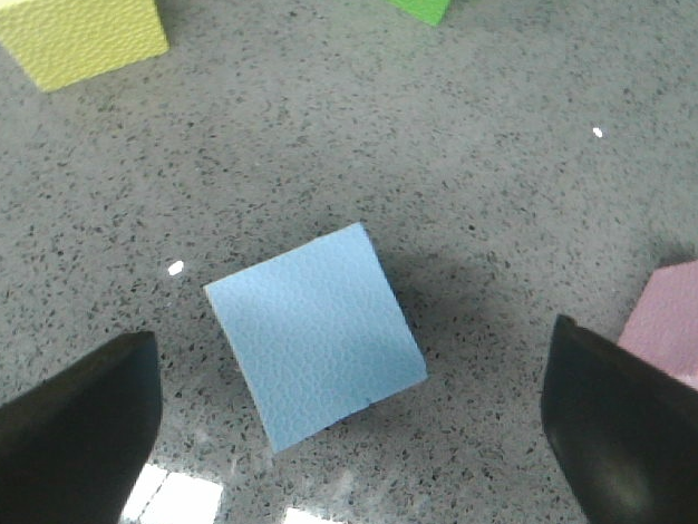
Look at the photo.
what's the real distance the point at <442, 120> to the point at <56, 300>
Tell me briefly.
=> approx 0.197 meters
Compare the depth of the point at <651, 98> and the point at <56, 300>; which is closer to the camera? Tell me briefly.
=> The point at <56, 300>.
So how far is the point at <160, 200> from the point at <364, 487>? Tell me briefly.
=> Around 0.155 meters.
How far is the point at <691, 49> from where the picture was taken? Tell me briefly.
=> 0.305 meters.
